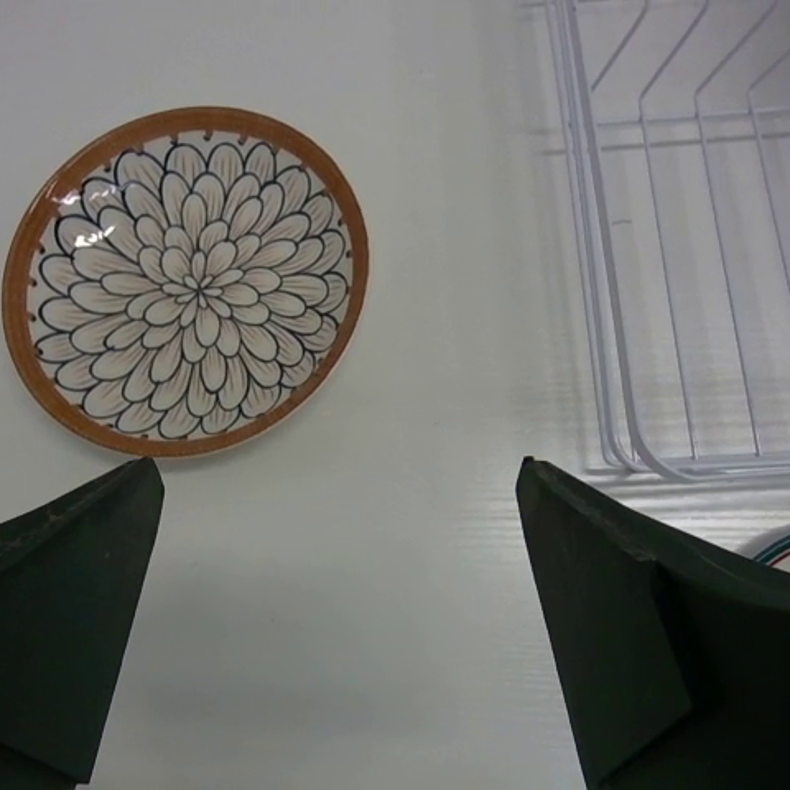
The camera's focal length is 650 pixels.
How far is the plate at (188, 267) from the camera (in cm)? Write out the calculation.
Physical size ≈ 19.8 cm
Edge pixels: (4, 281), (366, 281)
Size in the image = 366 - 4 = 362 px
Distance = focal length × physical size / size in the image = 650 × 19.8 / 362 = 35.6 cm
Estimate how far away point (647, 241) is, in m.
0.365
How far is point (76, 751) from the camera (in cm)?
10.6
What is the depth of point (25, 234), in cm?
35.8
